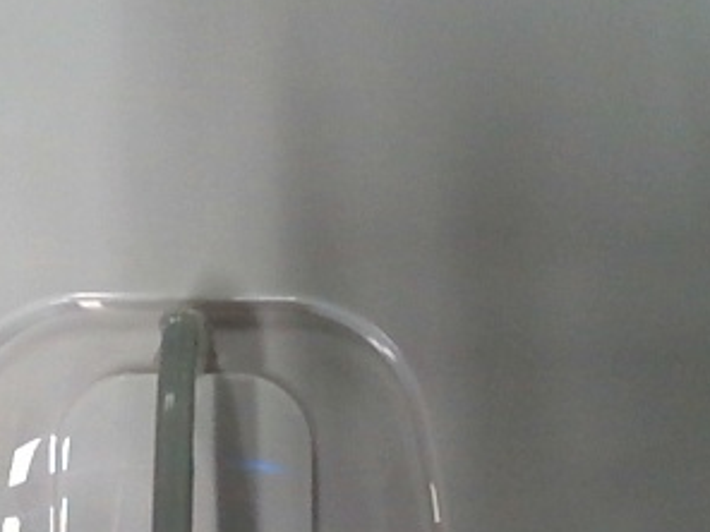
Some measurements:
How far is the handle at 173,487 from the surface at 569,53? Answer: 13.8 cm
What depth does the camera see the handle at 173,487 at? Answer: 17.0 cm
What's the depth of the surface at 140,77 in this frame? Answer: 21.9 cm
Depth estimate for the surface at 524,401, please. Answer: 21.5 cm
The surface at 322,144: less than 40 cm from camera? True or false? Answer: true
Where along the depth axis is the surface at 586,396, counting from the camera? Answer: 21.7 cm
